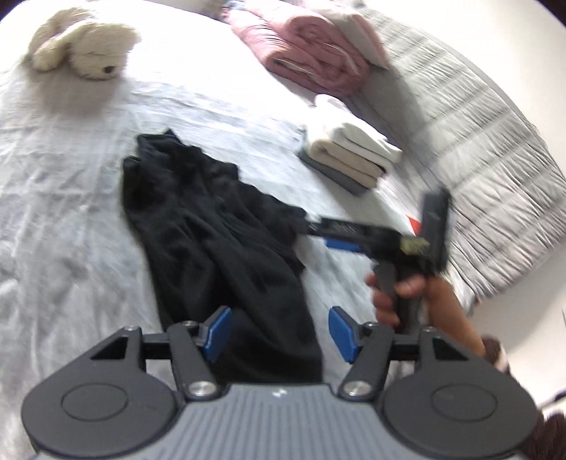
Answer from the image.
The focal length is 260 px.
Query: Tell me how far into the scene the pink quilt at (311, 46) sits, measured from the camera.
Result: Depth: 81.6 cm.
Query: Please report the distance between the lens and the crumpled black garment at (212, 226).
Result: About 26.3 cm from the camera.
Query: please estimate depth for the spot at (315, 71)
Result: Looks like 90.9 cm.
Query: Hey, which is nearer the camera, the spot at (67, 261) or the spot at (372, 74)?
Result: Going with the spot at (67, 261).
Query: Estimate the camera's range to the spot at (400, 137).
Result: 94.1 cm.
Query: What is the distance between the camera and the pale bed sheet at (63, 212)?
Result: The camera is 19.2 cm from the pale bed sheet at (63, 212).
